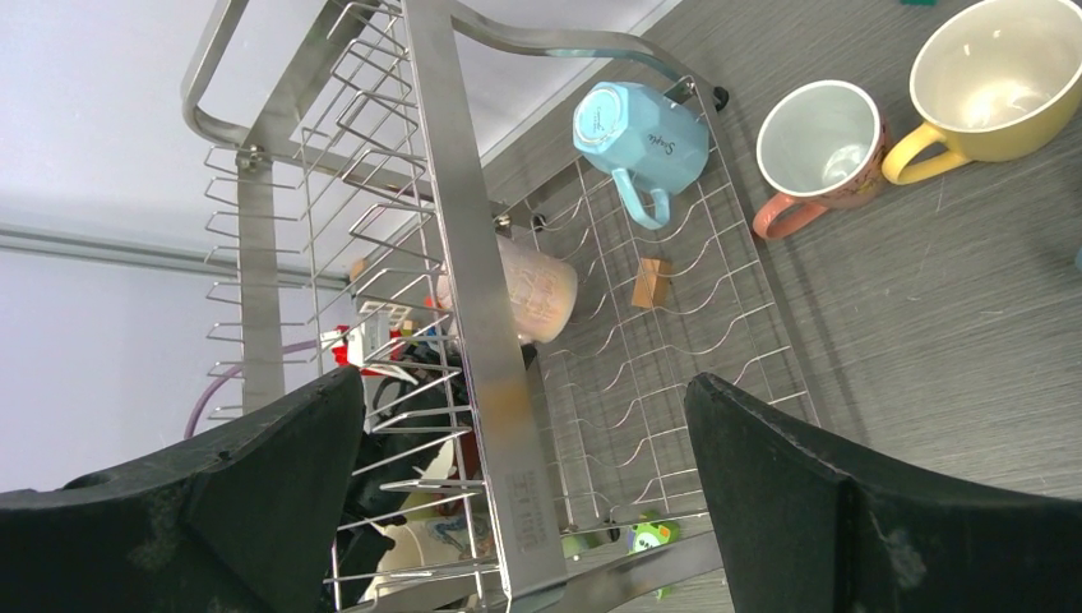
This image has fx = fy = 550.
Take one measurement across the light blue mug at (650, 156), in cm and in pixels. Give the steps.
Actual size ≈ 12.5 cm
Edge pixels: (578, 107), (691, 185)
Size in the image = sqrt((691 - 578)^2 + (185 - 107)^2) = 137 px
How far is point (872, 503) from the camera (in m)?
0.068
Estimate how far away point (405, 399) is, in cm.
47.6
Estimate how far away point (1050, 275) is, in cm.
37.1
